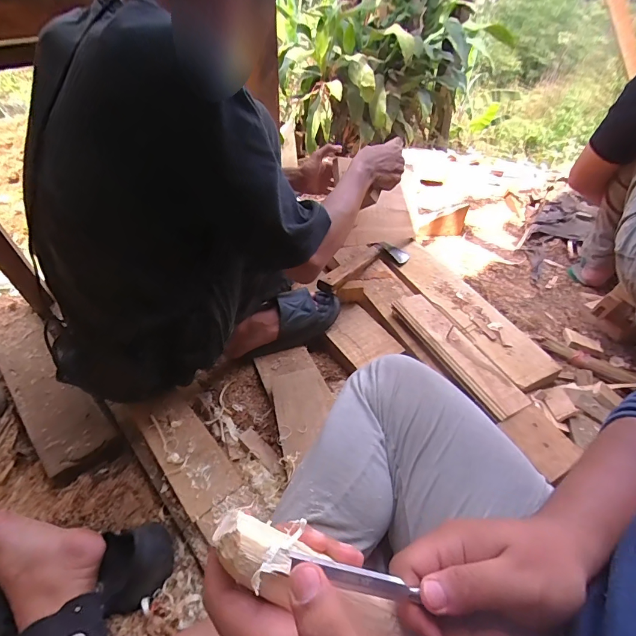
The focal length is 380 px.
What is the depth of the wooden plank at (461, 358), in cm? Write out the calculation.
Opposite edges: (398, 299), (515, 414)
Physical size ≈ 33.9 cm
Apparent size = √((515 - 398)² + (414 - 299)²) = 164 px
Distance = focal length × physical size / apparent size = 380 × 33.9 / 164 = 78.5 cm
